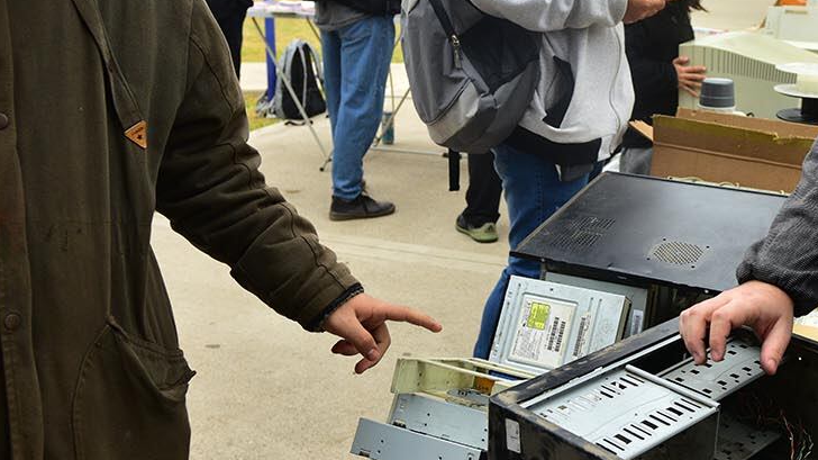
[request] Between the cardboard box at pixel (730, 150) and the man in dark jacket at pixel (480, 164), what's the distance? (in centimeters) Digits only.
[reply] 142.0
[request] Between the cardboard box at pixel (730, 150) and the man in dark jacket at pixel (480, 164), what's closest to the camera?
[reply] cardboard box
